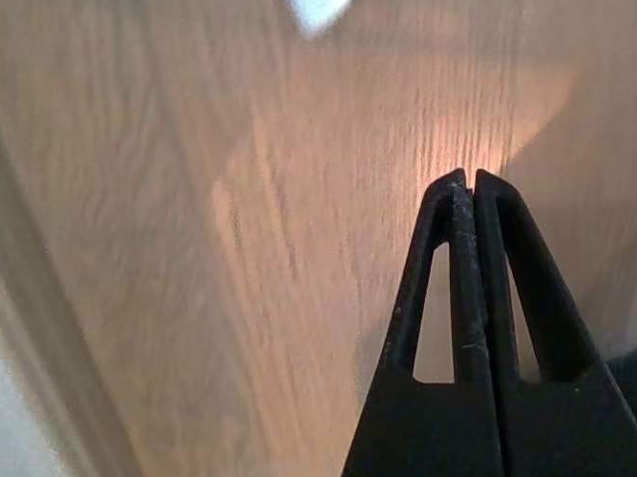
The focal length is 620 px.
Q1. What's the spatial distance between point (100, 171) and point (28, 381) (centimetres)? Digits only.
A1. 17.1

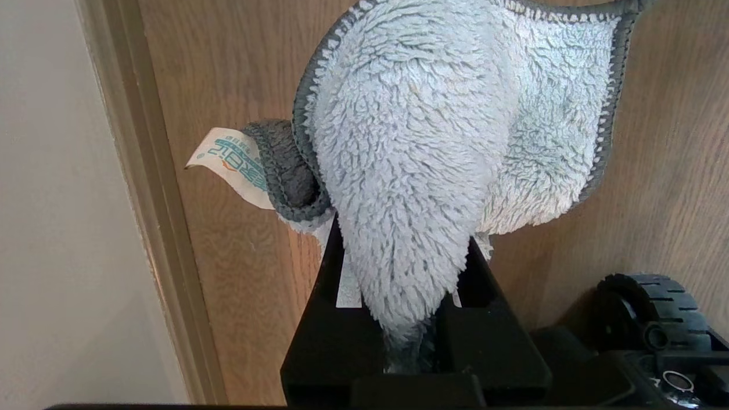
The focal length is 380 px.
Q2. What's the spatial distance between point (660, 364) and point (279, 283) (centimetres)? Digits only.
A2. 44.7

